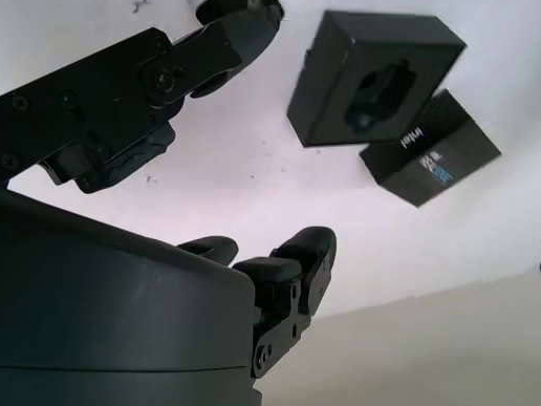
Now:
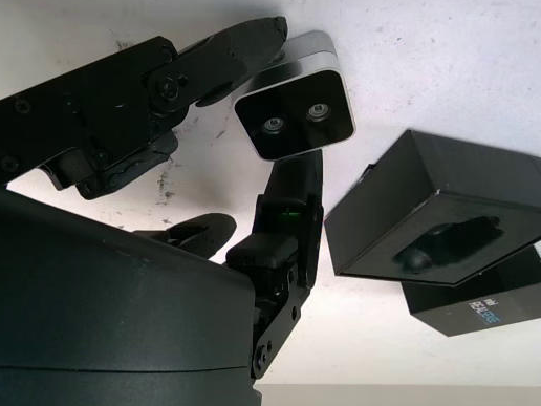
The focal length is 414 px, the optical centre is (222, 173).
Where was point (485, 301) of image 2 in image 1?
[431, 155]
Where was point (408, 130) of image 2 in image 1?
[326, 12]
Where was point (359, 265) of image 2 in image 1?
[319, 133]
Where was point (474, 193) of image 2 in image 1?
[381, 40]
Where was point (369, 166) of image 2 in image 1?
[307, 52]
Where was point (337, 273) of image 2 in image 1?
[304, 145]
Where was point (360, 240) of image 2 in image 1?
[314, 110]
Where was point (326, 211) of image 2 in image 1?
[286, 105]
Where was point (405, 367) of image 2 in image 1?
[403, 275]
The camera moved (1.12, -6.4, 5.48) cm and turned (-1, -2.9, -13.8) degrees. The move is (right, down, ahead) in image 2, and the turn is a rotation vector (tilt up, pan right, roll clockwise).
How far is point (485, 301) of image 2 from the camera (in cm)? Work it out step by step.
Match in image 1: (431, 155)
Lens distortion: small
Without the rotation = (431, 155) rotated by (1, 2.9, 13.8) degrees = (457, 202)
Parallax in y = 202 - 301 = -99 px
Pixels from centre = 202 - 173 = 29 px
Depth = (focal length * move down - pixels from centre * move ahead) / parallax = (414 * (-6.4) - 29 * 5.48) / (-99) = (-2649.6 - 158.92) / (-99) = -2808.52 / (-99) = 28.4 cm
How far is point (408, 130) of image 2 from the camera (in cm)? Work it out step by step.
Match in image 1: (326, 12)
Lens distortion: small
Without the rotation = (326, 12) rotated by (1, 2.9, 13.8) degrees = (387, 34)
Parallax in y = 34 - 130 = -96 px
Pixels from centre = 34 - 173 = -139 px
Depth = (focal length * move down - pixels from centre * move ahead) / parallax = (414 * (-6.4) - (-139) * 5.48) / (-96) = (-2649.6 - (-761.72)) / (-96) = -1887.88 / (-96) = 19.7 cm
